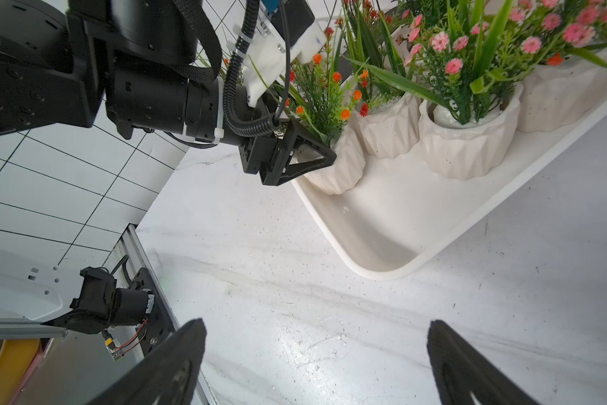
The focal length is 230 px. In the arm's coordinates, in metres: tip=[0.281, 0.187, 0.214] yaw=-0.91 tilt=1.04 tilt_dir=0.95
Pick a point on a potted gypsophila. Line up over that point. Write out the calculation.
Potted gypsophila: pixel (386, 117)
Where the gripper would land: (395, 337)
Error right in the picture ≈ 0.036 m (measured parallel to the ground, though from here the point appears left of the landing spot)
Error up in the picture ≈ 0.216 m
Picture right, in the arm's axes = (cos(yaw), sin(yaw)) = (cos(-0.91), sin(-0.91)) = (0.614, -0.790)
Picture up, in the arm's axes = (-sin(yaw), cos(yaw)) = (0.790, 0.614)
Move = error right * picture right + error up * picture up = 0.036 * (0.614, -0.790) + 0.216 * (0.790, 0.614) = (0.193, 0.104) m
New position = tip + move = (0.281, 0.187) + (0.193, 0.104) = (0.474, 0.291) m
Distance to move = sqrt(0.193^2 + 0.104^2) = 0.219 m
Lined up already (within 0.02 m)? 0.219 >= 0.02, so no
